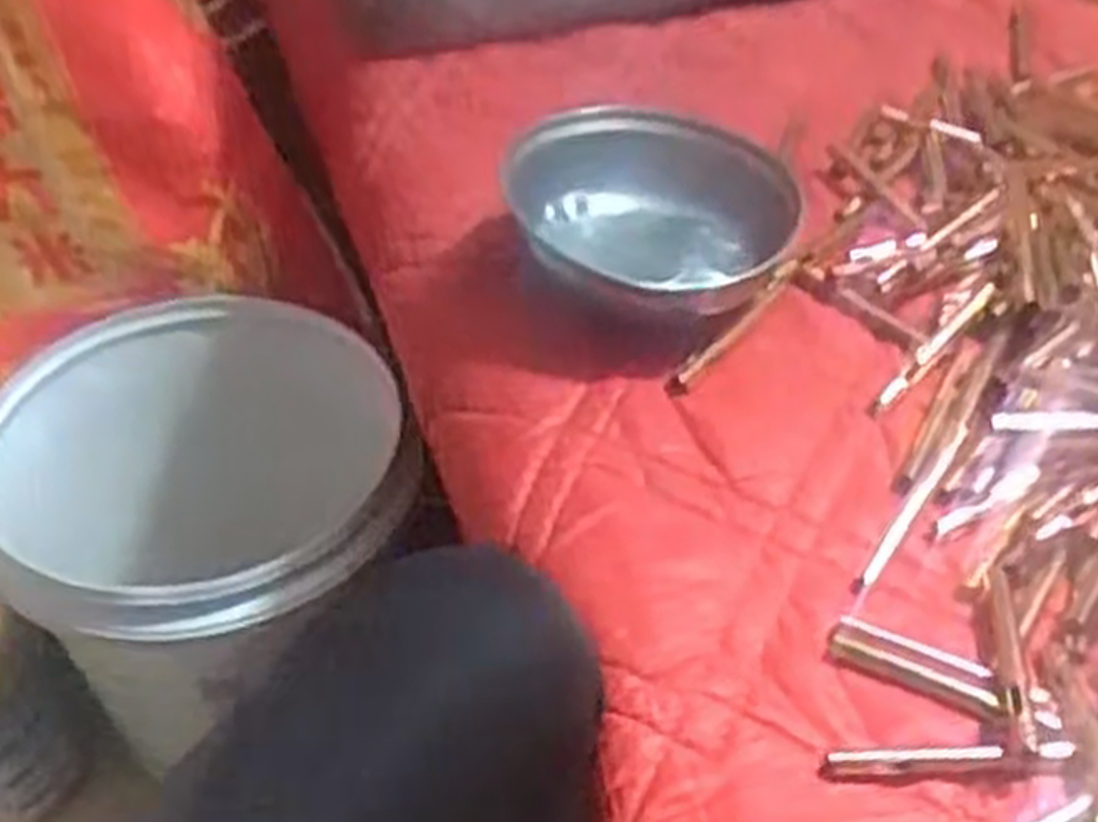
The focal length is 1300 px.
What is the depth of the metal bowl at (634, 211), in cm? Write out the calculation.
Endpoints: (504, 203), (804, 203)
Real size ≈ 14.4 cm
Size in the image = 804 − 504 = 300 px
Distance from the camera = focal length × real size / size in the image = 1300 × 14.4 / 300 = 62.4 cm
